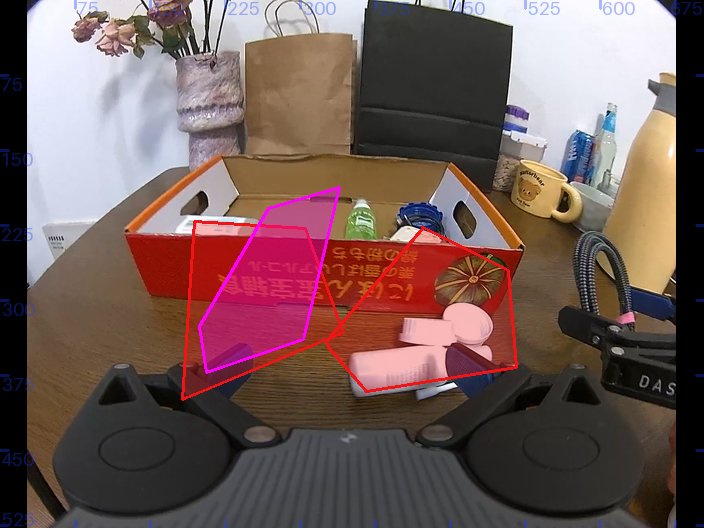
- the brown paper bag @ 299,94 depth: 466 mm
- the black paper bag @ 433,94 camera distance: 419 mm
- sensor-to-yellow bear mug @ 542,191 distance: 417 mm
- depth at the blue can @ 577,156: 508 mm
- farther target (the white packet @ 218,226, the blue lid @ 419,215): the blue lid
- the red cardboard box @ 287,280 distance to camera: 223 mm
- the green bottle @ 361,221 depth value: 299 mm
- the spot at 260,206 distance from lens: 398 mm
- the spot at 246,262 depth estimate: 212 mm
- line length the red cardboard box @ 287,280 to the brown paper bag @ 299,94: 404 mm
